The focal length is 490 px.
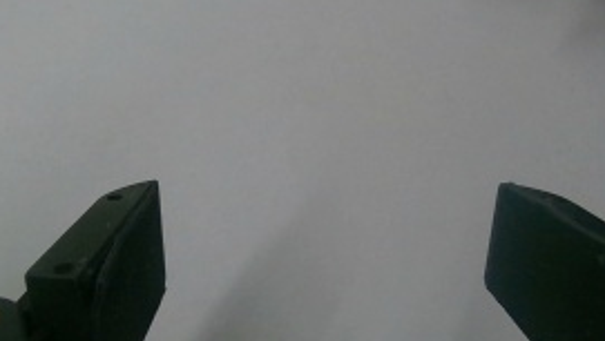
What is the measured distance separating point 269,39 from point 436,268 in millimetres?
117

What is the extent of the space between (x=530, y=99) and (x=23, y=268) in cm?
20.6

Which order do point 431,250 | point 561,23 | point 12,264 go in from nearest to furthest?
point 12,264 → point 431,250 → point 561,23

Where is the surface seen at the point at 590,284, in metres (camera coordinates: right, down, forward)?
(0.044, 0.018, 0.076)

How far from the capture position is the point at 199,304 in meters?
0.140

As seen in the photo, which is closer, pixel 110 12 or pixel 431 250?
pixel 431 250

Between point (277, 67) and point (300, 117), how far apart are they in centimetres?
2.7

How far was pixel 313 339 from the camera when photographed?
14.0cm

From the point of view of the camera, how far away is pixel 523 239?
3.61 inches

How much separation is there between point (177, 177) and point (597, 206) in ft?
0.512

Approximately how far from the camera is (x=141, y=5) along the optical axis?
0.209 m

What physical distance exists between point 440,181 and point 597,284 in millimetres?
108

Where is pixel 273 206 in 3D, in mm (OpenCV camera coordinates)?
(-10, 12, 163)

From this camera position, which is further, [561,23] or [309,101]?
[561,23]

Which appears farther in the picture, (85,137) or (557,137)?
(557,137)

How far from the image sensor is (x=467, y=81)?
0.710ft

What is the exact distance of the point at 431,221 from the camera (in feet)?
0.560

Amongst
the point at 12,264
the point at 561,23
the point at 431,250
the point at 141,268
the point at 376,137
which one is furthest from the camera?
the point at 561,23

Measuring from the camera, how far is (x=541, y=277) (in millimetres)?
86

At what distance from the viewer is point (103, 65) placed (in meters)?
0.186

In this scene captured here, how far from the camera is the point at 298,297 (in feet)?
0.480

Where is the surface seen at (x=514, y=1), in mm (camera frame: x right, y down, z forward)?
(107, -86, 258)
